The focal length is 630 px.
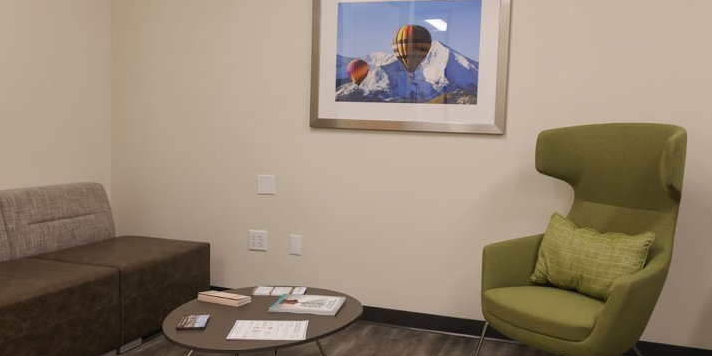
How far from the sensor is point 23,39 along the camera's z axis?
11.4ft

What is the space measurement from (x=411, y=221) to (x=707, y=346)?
159 centimetres

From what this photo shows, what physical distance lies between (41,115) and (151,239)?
0.93m

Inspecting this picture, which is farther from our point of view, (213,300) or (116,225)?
(116,225)

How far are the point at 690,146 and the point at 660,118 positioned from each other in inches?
7.5

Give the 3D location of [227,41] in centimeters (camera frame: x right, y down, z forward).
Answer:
(-78, -83, 386)

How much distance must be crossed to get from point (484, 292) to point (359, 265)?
39.7 inches

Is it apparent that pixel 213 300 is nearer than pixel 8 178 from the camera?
Yes

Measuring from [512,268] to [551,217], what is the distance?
0.34m

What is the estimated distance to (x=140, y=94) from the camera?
4.08 metres

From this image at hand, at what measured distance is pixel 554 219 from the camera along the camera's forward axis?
9.80 feet

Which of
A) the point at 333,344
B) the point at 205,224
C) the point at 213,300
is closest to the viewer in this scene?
the point at 213,300

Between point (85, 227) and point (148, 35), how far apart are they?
1.28 meters

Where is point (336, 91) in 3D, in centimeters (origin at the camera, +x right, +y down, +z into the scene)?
(-11, -49, 361)

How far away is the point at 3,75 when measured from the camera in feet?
11.1

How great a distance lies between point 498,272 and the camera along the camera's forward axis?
287 cm

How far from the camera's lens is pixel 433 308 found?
351 cm

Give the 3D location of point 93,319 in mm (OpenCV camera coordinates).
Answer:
(-1185, 639, 2868)

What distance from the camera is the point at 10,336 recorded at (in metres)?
2.47

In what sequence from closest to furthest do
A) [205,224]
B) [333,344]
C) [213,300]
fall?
[213,300]
[333,344]
[205,224]

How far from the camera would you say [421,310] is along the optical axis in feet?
11.6

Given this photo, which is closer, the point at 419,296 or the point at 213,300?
the point at 213,300

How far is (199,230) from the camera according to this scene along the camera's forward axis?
4004mm
